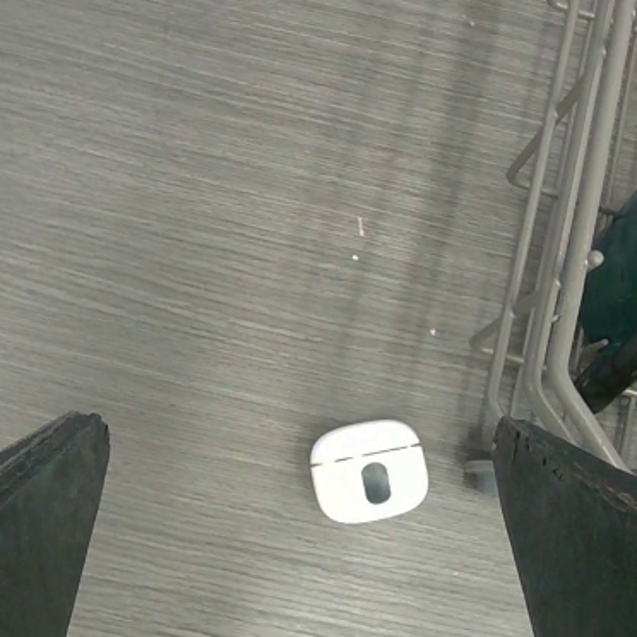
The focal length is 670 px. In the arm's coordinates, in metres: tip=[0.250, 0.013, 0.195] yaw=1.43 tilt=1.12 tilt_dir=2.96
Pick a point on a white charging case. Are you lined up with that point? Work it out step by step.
White charging case: pixel (369, 466)
Going straight down, the gripper lands at: (273, 473)
Error right in the picture ≈ 0.043 m
Error up in the picture ≈ 0.002 m
Picture right, in the arm's axes = (cos(yaw), sin(yaw)) = (cos(1.43), sin(1.43)) = (0.140, 0.990)
Picture up, in the arm's axes = (-sin(yaw), cos(yaw)) = (-0.990, 0.140)
Move = error right * picture right + error up * picture up = 0.043 * (0.140, 0.990) + 0.002 * (-0.990, 0.140) = (0.004, 0.043) m
Goal = tip + move = (0.250, 0.013) + (0.004, 0.043) = (0.254, 0.056) m
Distance to move = sqrt(0.004^2 + 0.043^2) = 0.043 m
Lined up (within 0.02 m)? 0.043 >= 0.02, so no
